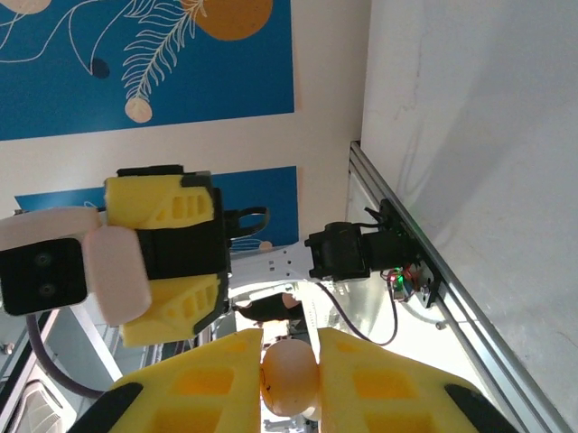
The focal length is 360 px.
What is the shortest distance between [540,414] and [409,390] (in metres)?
0.35

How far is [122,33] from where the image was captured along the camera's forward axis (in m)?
0.61

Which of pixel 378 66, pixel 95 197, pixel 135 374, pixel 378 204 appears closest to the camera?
pixel 135 374

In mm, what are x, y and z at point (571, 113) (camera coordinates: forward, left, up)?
(252, -204, 74)

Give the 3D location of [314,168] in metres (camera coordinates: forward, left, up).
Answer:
(0.814, -0.063, 0.111)

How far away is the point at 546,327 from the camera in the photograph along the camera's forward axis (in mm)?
296

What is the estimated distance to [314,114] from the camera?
0.74 metres

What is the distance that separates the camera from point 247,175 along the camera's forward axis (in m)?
0.80

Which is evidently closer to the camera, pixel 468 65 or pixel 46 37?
pixel 468 65

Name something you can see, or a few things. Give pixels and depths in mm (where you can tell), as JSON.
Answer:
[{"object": "small pale pink earbud", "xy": [289, 376], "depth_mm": 81}, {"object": "case", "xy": [116, 273]}]

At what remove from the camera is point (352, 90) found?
72.2 cm

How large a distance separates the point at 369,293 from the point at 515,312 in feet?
1.54

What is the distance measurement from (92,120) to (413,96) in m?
0.59

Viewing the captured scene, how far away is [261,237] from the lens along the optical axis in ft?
2.98

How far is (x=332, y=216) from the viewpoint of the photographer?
90.4 cm

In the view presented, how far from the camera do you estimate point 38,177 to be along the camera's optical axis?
2.415 feet

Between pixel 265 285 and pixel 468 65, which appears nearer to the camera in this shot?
pixel 468 65

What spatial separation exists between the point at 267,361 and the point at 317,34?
68.3cm
